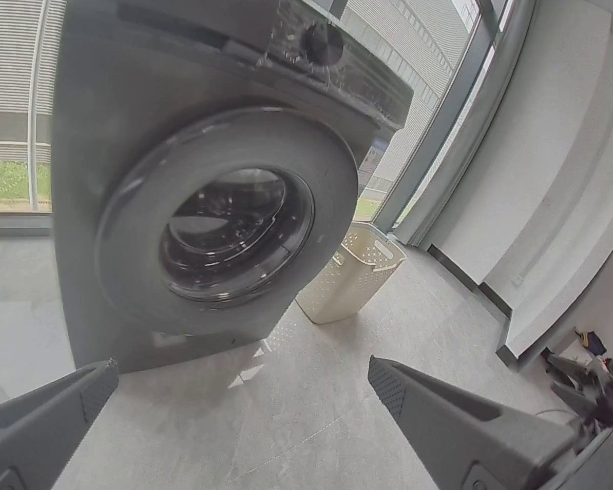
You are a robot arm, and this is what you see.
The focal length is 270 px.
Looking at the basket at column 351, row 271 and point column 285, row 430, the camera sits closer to point column 285, row 430.
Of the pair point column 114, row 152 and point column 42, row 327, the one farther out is point column 42, row 327.
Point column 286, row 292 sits 66.9 cm from the camera.
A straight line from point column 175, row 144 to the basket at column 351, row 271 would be 75.2 cm long.
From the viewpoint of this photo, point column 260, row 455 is 57.4 cm away.
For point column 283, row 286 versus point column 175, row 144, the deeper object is point column 283, row 286.
